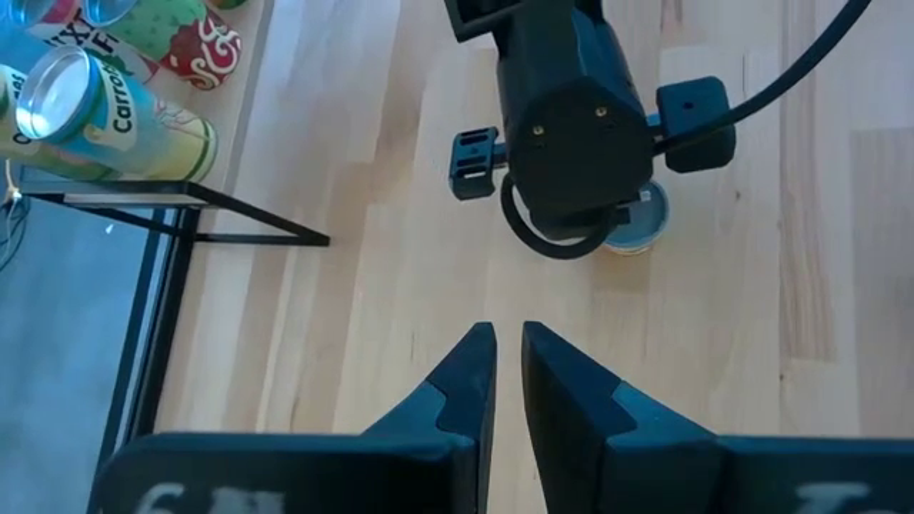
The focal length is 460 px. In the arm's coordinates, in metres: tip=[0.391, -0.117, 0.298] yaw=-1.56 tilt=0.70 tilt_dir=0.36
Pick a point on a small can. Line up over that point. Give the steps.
Small can: at (87, 109)
Spot straight below the gripper: (576, 389)
Offset right in the picture ≈ -0.280 m
Offset up in the picture ≈ 0.166 m
Picture right, in the arm's axes = (cos(yaw), sin(yaw)) = (cos(-1.56), sin(-1.56)) = (0.011, -1.000)
Picture up, in the arm's axes = (-sin(yaw), cos(yaw)) = (1.000, 0.011)
Move = offset right × picture right + offset up × picture up = -0.280 × (0.011, -1.000) + 0.166 × (1.000, 0.011) = (0.163, 0.282) m
New position = tip + move = (0.391, -0.117) + (0.163, 0.282) = (0.554, 0.165) m
Distance to move = √(0.163² + 0.282²) = 0.326 m
Already lined up (within 0.02 m)? 0.326 ≥ 0.02, so no
